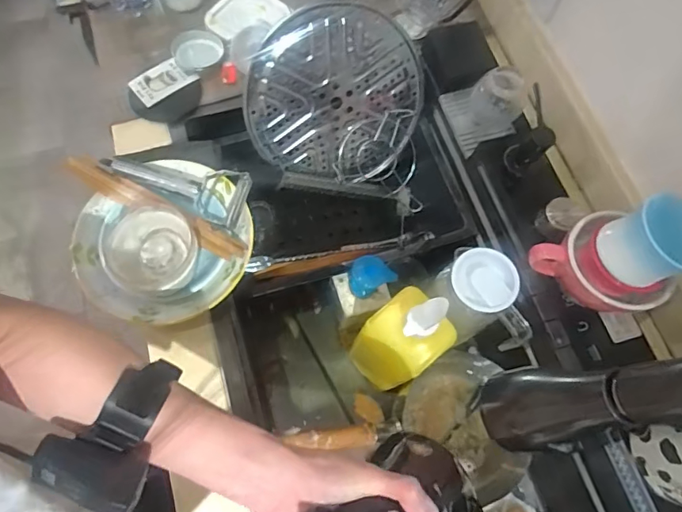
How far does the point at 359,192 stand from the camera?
726 mm

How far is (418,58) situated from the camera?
676mm

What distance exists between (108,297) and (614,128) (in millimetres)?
596

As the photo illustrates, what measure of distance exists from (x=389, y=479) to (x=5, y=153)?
1572 mm

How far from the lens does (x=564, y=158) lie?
64.0 centimetres

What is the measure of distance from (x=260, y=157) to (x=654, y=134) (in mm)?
469

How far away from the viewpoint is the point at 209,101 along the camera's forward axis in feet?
2.09

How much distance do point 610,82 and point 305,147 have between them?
1.241ft

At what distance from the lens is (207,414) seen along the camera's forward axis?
34.9 centimetres

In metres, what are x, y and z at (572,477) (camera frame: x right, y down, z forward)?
(0.299, 0.288, 0.655)

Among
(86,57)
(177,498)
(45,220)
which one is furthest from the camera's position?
(86,57)

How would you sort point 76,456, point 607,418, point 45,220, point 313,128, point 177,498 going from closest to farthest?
1. point 607,418
2. point 76,456
3. point 177,498
4. point 313,128
5. point 45,220

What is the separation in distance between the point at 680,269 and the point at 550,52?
1.126ft

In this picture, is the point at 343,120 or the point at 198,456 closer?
the point at 198,456

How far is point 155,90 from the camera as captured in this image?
616 mm

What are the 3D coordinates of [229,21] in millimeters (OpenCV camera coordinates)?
(-158, -331, 672)

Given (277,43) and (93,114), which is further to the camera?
(93,114)

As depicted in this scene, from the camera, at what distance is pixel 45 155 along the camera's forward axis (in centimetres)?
142.7

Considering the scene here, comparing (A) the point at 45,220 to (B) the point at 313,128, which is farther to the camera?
(A) the point at 45,220

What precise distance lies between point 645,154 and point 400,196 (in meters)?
0.31

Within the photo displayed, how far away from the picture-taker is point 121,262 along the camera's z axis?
461 mm

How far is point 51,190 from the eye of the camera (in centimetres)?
142.1

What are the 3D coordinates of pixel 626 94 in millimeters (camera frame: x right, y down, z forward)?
(316, -179, 558)
